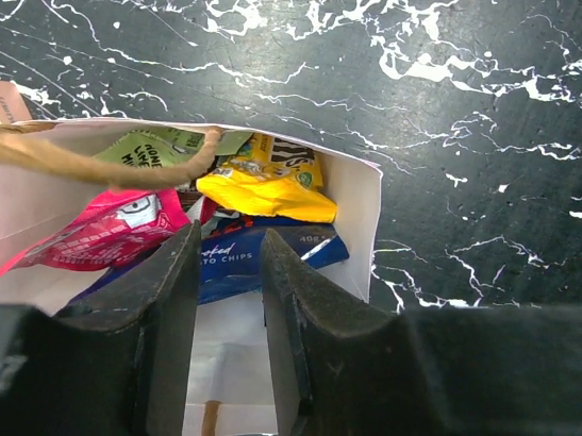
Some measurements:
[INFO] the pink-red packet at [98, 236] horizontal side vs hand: left
